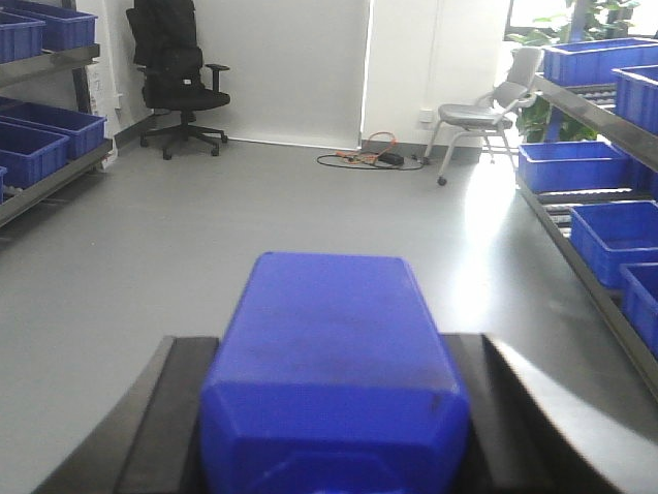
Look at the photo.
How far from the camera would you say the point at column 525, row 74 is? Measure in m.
2.98
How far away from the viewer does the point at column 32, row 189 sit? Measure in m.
2.27
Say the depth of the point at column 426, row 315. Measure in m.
0.10
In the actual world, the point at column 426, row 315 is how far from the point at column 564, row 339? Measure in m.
1.88
